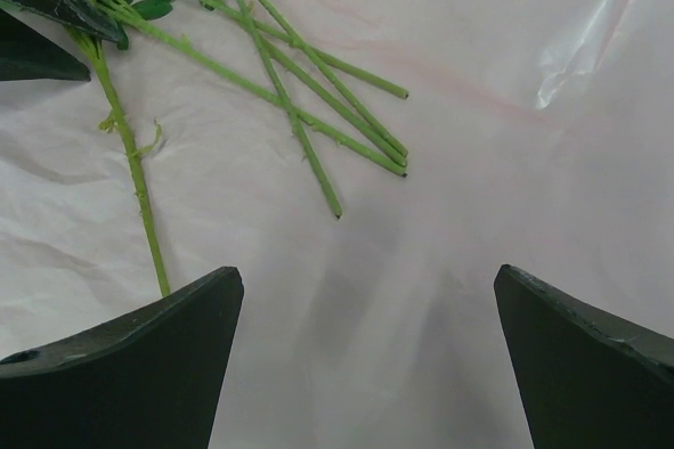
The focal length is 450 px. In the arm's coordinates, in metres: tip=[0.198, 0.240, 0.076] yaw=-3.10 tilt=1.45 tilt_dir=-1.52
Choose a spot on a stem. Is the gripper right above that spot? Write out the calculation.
Stem: at (89, 46)
Going straight down, the gripper lands at: (378, 339)
Gap right in the picture ≈ -0.186 m
Gap up in the picture ≈ 0.189 m
Picture right, in the arm's axes = (cos(yaw), sin(yaw)) = (cos(-3.10), sin(-3.10)) = (-0.999, -0.042)
Picture up, in the arm's axes = (-sin(yaw), cos(yaw)) = (0.042, -0.999)
Move = gap right × picture right + gap up × picture up = -0.186 × (-0.999, -0.042) + 0.189 × (0.042, -0.999) = (0.194, -0.181) m
New position = tip + move = (0.198, 0.240) + (0.194, -0.181) = (0.392, 0.059) m
Distance to move = √(0.194² + (-0.181)²) = 0.265 m
Lined up (within 0.02 m)? 0.265 ≥ 0.02, so no
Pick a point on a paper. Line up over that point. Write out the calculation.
Paper: at (561, 123)
Going straight down, the gripper lands at: (378, 339)
Gap right in the picture ≈ 0.108 m
Gap up in the picture ≈ 0.125 m
Picture right, in the arm's axes = (cos(yaw), sin(yaw)) = (cos(-3.10), sin(-3.10)) = (-0.999, -0.042)
Picture up, in the arm's axes = (-sin(yaw), cos(yaw)) = (0.042, -0.999)
Move = gap right × picture right + gap up × picture up = 0.108 × (-0.999, -0.042) + 0.125 × (0.042, -0.999) = (-0.103, -0.129) m
New position = tip + move = (0.198, 0.240) + (-0.103, -0.129) = (0.095, 0.111) m
Distance to move = √((-0.103)² + (-0.129)²) = 0.165 m
Lined up to begin with (within 0.02 m)? 0.165 ≥ 0.02, so no
